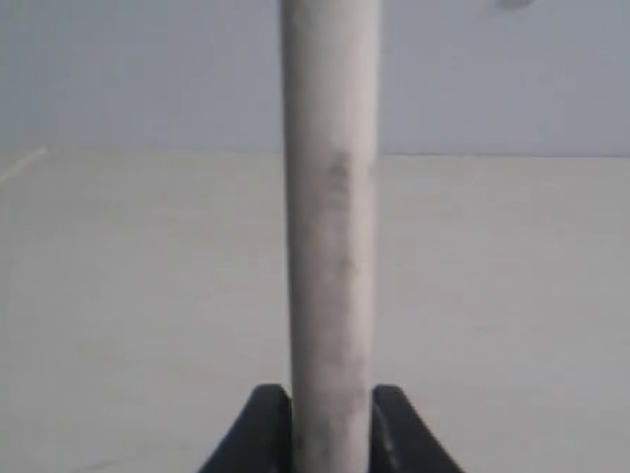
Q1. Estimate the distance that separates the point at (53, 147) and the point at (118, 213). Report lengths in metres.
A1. ~0.21m

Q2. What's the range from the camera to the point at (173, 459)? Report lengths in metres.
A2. ~0.35m

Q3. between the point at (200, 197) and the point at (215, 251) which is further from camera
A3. the point at (200, 197)

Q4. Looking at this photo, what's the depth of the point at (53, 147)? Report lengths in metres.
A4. ~0.76m

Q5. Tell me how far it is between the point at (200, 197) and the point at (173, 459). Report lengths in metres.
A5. ~0.28m

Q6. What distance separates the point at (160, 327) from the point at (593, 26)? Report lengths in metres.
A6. ~0.35m

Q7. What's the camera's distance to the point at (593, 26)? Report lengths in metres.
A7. ~0.47m

